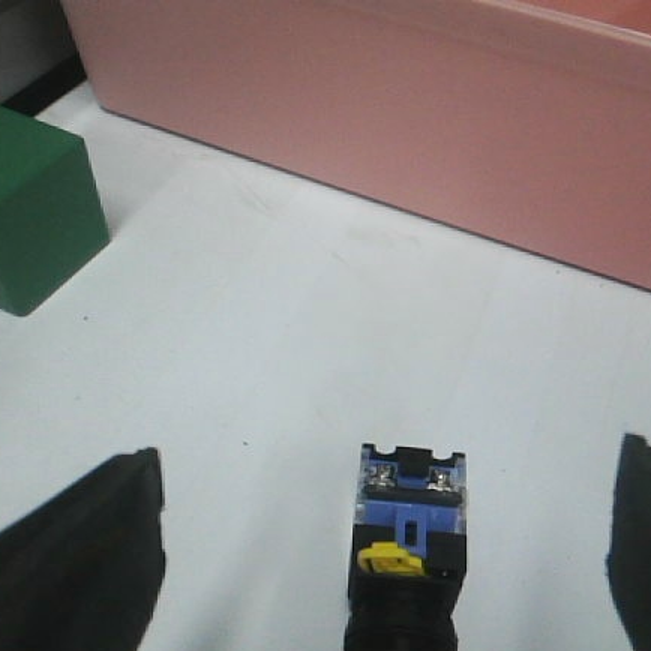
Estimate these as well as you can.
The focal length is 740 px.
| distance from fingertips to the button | 0.071m. |
